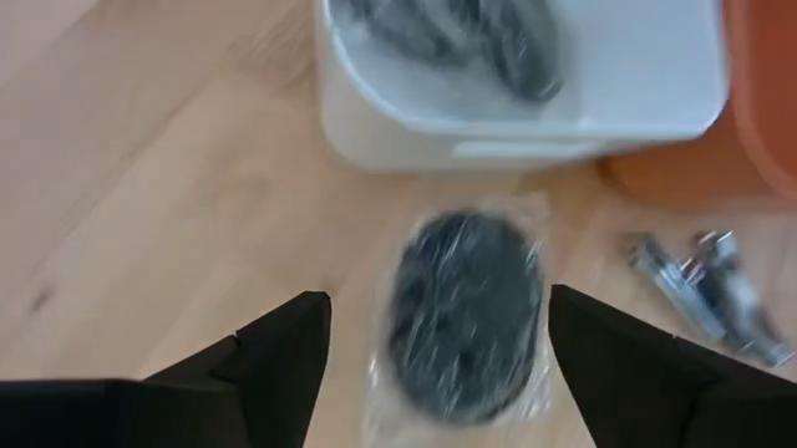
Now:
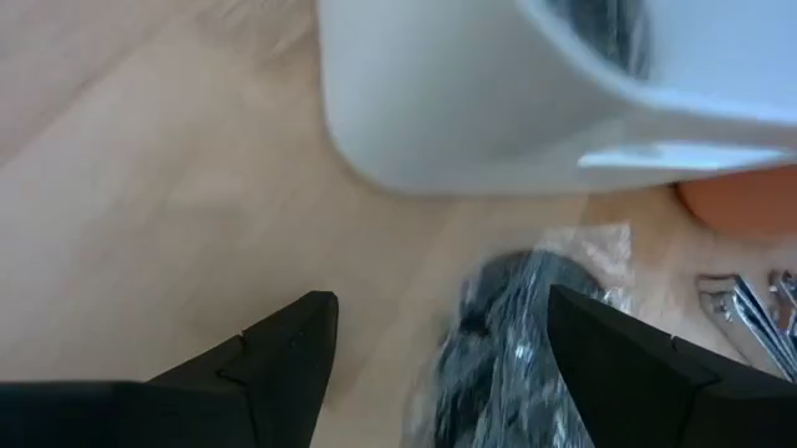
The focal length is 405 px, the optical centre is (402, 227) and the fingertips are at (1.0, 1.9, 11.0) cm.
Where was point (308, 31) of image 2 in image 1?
[309, 64]
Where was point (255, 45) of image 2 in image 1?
[276, 77]
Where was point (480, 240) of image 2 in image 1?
[430, 203]
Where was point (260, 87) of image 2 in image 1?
[278, 105]
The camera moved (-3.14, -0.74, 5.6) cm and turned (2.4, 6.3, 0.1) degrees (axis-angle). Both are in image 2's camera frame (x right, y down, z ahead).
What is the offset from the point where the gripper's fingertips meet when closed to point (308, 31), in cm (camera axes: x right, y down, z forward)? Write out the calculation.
Same point in image 1: (309, 64)
Lens distortion: small
Without the rotation = (309, 64) rotated by (-2.4, -6.3, -0.1) degrees = (262, 79)
Disparity in y = 79 - 31 = 48 px
Pixels from centre = 79 - 227 = -148 px
Depth = (focal length · move down - pixels from centre · move ahead) / disparity = (405 · (-0.74) - (-148) · 5.6) / 48 = (-299.7 - (-828.8)) / 48 = 529.1 / 48 = 11.0 cm
Right of the camera = (x - centre x) · depth / focal length = (308 - 402) · 11.0 / 405 = -2.6 cm
Down from the camera = (y - centre y) · depth / focal length = (31 - 227) · 11.0 / 405 = -5.3 cm
Offset = (right, down, depth) - fingertips = (-2.6, -5.3, 11.0) - (1.0, 1.9, 11.0) = (-3.6, -7.2, 0.0) cm
Between the fingers? no
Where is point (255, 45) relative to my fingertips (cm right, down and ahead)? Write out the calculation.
Same point in image 1: (276, 77)
Lens distortion: small
Without the rotation = (276, 77) rotated by (-2.4, -6.3, -0.1) degrees = (227, 91)
Disparity in y = 91 - 45 = 46 px
Pixels from centre = 91 - 227 = -136 px
Depth = (focal length · move down - pixels from centre · move ahead) / disparity = (405 · (-0.74) - (-136) · 5.6) / 46 = (-299.7 - (-761.6)) / 46 = 461.9 / 46 = 10.0 cm
Right of the camera = (x - centre x) · depth / focal length = (255 - 402) · 10.0 / 405 = -3.6 cm
Down from the camera = (y - centre y) · depth / focal length = (45 - 227) · 10.0 / 405 = -4.5 cm
Offset = (right, down, depth) - fingertips = (-3.6, -4.5, 10.0) - (1.0, 1.9, 11.0) = (-4.6, -6.4, -1.0) cm
Between the fingers? no
